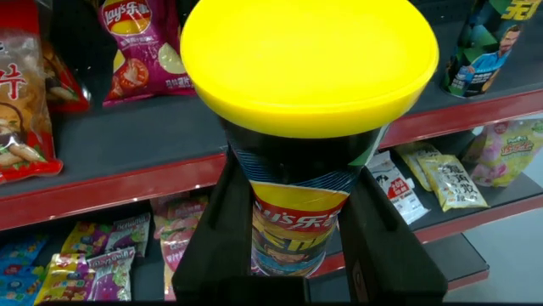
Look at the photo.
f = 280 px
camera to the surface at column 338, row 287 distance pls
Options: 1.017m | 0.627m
1.017m
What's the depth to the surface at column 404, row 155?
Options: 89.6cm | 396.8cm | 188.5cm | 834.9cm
89.6cm
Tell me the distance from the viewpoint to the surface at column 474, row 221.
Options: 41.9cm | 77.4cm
77.4cm
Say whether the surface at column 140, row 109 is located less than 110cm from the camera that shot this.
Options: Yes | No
Yes
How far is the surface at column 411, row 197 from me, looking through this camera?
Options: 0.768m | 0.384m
0.768m
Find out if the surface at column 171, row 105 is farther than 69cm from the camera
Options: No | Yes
No
